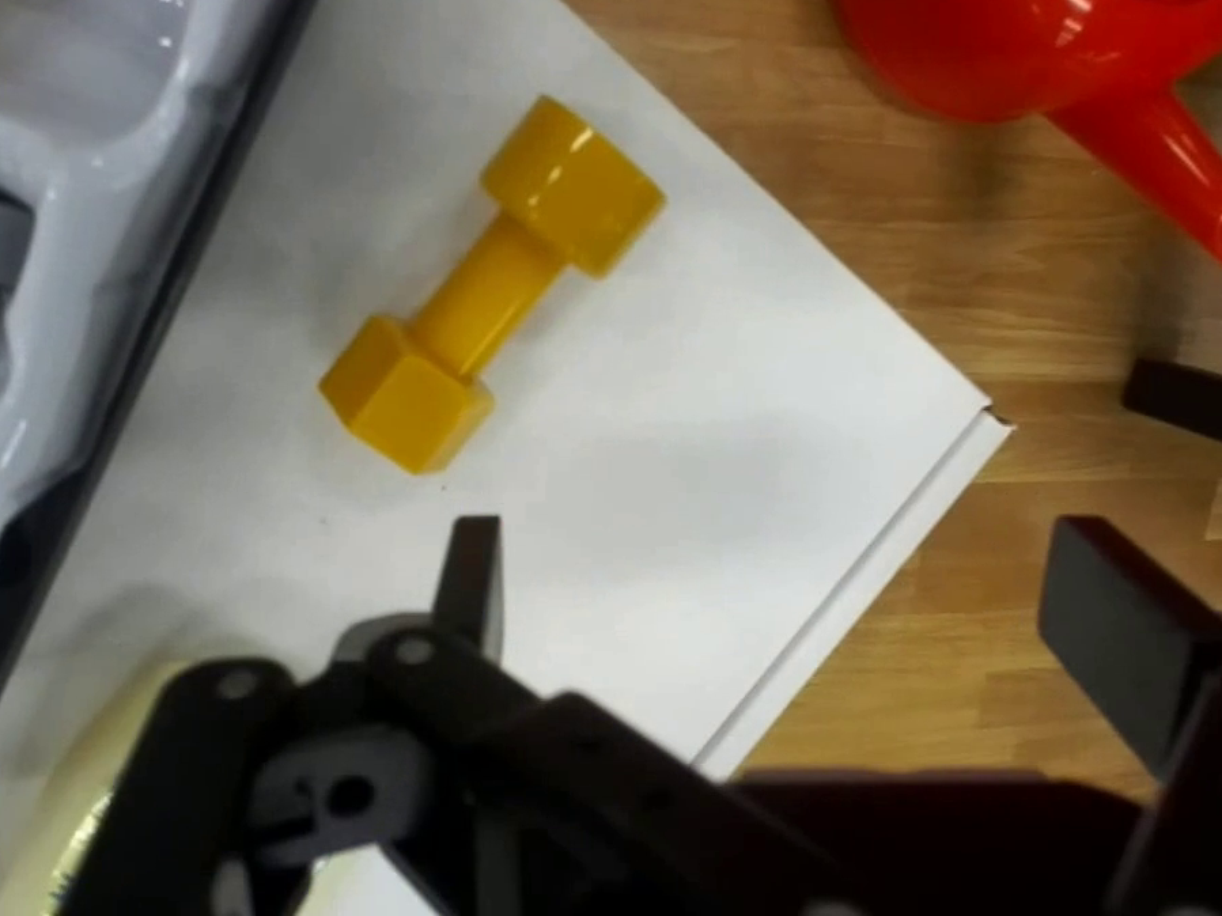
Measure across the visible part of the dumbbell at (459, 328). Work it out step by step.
Actual size ≈ 6.6 cm
Endpoints: (368, 444), (608, 142)
Apparent size = sqrt((608 - 368)^2 + (444 - 142)^2) = 386 px
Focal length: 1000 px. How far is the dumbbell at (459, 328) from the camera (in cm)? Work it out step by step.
Depth = focal length * actual size / apparent size = 1000 * 6.6 / 386 = 17.1 cm
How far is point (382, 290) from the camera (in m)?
0.19
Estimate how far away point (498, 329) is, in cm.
17.9
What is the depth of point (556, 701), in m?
0.10
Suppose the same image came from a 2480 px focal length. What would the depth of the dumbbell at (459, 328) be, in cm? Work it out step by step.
Depth = focal length * actual size / apparent size = 2480 * 6.6 / 386 = 42.4 cm
